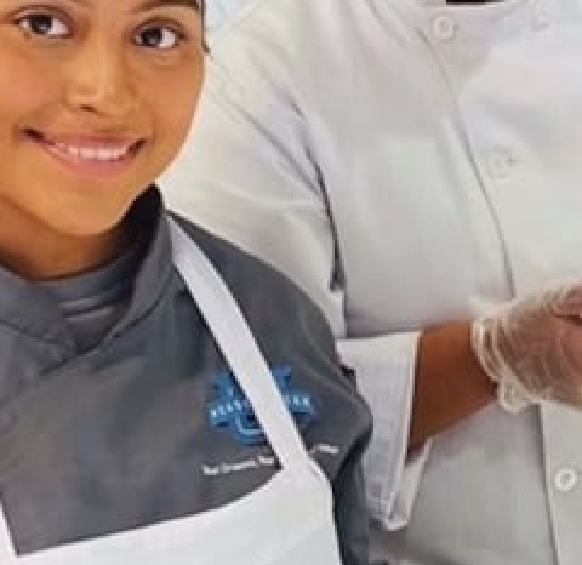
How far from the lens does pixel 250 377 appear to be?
40.0 inches

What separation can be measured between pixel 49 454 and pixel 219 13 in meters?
0.84

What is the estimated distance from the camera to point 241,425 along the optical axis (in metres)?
1.00

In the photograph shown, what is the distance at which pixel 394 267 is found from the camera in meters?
1.23

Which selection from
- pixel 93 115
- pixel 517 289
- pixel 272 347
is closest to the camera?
pixel 93 115

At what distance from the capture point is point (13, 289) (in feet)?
3.11

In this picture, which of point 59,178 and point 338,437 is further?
point 338,437

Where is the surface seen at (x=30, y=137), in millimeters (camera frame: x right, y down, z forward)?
(-151, -84, 899)

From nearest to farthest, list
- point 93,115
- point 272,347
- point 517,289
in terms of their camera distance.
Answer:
point 93,115 < point 272,347 < point 517,289

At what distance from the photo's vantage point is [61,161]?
897 mm

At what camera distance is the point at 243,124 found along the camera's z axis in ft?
3.95

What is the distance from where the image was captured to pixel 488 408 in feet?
4.02

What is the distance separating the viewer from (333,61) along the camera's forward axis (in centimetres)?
123

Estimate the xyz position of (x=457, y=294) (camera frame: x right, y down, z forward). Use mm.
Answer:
(133, 10, 1240)

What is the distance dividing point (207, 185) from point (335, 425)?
243 mm

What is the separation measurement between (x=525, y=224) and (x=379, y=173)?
135mm

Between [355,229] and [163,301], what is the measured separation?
252 millimetres

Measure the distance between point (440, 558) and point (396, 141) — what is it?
13.4 inches

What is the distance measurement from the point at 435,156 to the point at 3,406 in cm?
45

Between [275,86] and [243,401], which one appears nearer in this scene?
[243,401]

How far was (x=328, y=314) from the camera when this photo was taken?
1.21 m

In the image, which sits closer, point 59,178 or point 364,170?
point 59,178

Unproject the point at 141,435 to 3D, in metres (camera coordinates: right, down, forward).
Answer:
(-0.09, 0.09, 0.97)
